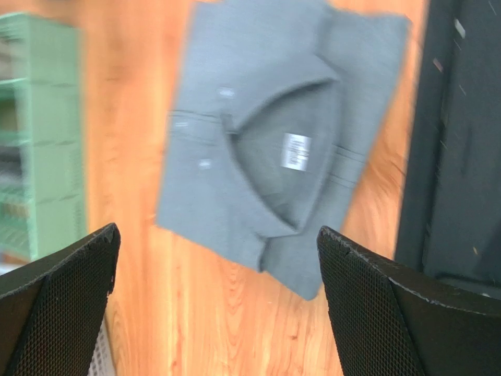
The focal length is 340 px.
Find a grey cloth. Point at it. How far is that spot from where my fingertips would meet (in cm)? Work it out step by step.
Where the fingertips would meet: at (217, 234), depth ~ 14.9 cm
Grey cloth: at (291, 63), depth ~ 31.1 cm
Ahead = object depth - fingertip depth = 31.1 - 14.9 = 16.2 cm
Right of the fingertips ~ 6.8 cm
Down from the fingertips ~ -13.7 cm
Distance = sqrt(ahead**2 + right**2 + down**2) = sqrt(16.2**2 + 6.8**2 + (-13.7)**2) = 22.3 cm
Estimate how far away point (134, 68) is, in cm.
43.3
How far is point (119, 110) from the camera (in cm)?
46.0
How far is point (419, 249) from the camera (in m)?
0.303
